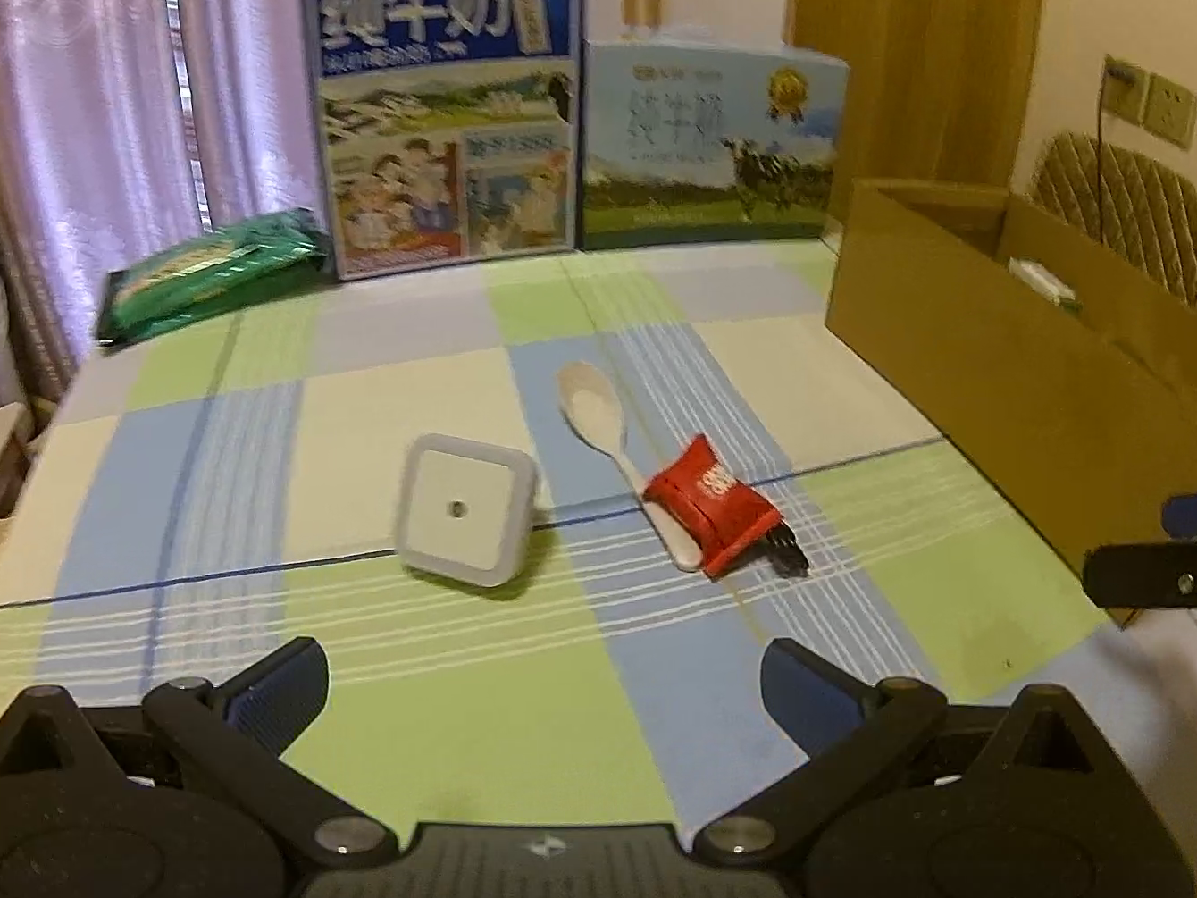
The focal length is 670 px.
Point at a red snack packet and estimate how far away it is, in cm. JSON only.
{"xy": [712, 505], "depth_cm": 32.3}
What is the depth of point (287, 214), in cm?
54.8
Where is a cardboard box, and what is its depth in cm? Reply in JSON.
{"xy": [1034, 388], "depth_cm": 31.3}
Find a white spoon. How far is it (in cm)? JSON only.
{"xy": [593, 412], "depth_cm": 40.4}
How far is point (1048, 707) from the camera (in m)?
0.07
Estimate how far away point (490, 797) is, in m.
0.24
